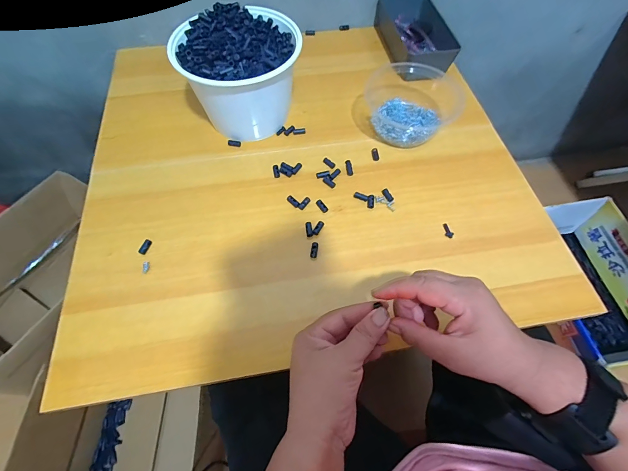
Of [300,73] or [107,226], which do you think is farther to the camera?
[300,73]

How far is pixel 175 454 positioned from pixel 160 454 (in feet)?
0.108

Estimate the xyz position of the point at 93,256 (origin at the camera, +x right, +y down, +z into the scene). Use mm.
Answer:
(-265, 25, 387)

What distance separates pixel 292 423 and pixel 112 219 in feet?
1.113

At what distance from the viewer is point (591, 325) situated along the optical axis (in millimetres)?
816

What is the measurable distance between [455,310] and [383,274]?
13.2 cm

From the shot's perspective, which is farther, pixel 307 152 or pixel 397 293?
pixel 307 152

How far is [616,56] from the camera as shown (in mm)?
1075

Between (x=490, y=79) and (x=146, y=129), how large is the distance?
804mm

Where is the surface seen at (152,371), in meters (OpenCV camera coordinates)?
(-0.166, 0.139, 0.330)

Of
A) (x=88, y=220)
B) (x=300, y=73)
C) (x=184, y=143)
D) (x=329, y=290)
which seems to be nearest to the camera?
(x=329, y=290)

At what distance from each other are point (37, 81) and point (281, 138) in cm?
49.1

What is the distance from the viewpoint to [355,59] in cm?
57.2

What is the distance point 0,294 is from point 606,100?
6.615 feet

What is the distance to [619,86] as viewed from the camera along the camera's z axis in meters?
1.111

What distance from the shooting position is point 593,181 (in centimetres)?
99.8

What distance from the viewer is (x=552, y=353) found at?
25.1 centimetres

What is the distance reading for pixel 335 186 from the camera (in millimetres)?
440

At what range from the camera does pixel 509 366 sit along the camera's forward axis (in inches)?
9.62

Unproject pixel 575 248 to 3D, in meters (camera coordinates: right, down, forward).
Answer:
(0.748, 0.036, 0.919)

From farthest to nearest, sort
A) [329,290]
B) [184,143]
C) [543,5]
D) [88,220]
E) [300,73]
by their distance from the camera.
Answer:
[543,5], [300,73], [184,143], [88,220], [329,290]

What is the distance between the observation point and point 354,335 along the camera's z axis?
0.266 m

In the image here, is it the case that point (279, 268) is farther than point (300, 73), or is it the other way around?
point (300, 73)
